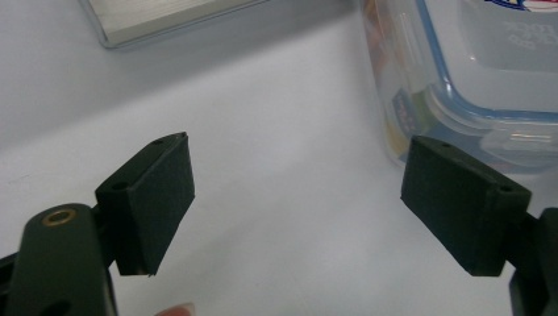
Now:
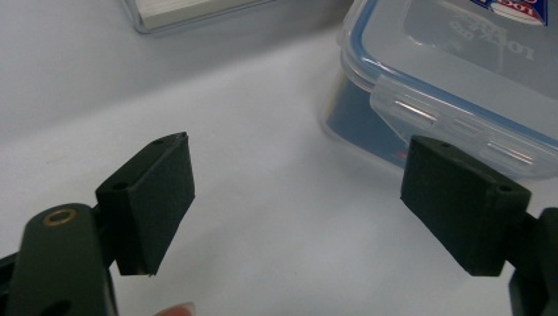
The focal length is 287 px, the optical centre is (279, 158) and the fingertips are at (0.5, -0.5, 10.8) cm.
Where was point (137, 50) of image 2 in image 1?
[104, 65]
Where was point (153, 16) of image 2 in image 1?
[118, 31]
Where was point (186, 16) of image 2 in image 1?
[152, 29]
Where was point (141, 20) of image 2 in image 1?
[105, 36]
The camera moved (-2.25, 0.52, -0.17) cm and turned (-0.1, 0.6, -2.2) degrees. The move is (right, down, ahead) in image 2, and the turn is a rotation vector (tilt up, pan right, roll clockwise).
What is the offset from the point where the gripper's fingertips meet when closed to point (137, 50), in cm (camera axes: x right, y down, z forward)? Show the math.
Match in image 1: (104, 65)
Lens distortion: small
Without the rotation = (104, 65) rotated by (0.1, -0.6, 2.2) degrees = (103, 57)
Shift in x = 103 - 137 = -34 px
Pixels from centre = 103 - 279 = -176 px
Depth = (focal length · move right - pixels from centre · move ahead) / shift = (287 · (-2.25) - (-176) · (-0.17)) / (-34) = (-645.75 - 29.92) / (-34) = -675.67 / (-34) = 19.9 cm
Right of the camera = (x - centre x) · depth / focal length = (137 - 279) · 19.9 / 287 = -9.8 cm
Down from the camera = (y - centre y) · depth / focal length = (50 - 158) · 19.9 / 287 = -7.5 cm
From the fingertips = (right, down, depth) - fingertips = (-9.8, -7.5, 19.9) - (0.5, -0.5, 10.8) = (-10.3, -7.0, 9.1) cm
Would closing now pinch that exact spot? no
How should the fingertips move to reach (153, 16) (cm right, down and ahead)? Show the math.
Match in image 1: (118, 31)
Lens distortion: small
Without the rotation = (118, 31) rotated by (0.1, -0.6, 2.2) degrees = (119, 23)
Shift in x = 119 - 153 = -34 px
Pixels from centre = 119 - 279 = -160 px
Depth = (focal length · move right - pixels from centre · move ahead) / shift = (287 · (-2.25) - (-160) · (-0.17)) / (-34) = (-645.75 - 27.2) / (-34) = -672.95 / (-34) = 19.8 cm
Right of the camera = (x - centre x) · depth / focal length = (153 - 279) · 19.8 / 287 = -8.7 cm
Down from the camera = (y - centre y) · depth / focal length = (16 - 158) · 19.8 / 287 = -9.8 cm
From the fingertips = (right, down, depth) - fingertips = (-8.7, -9.8, 19.8) - (0.5, -0.5, 10.8) = (-9.2, -9.3, 9.0) cm
Would closing now pinch that exact spot? no
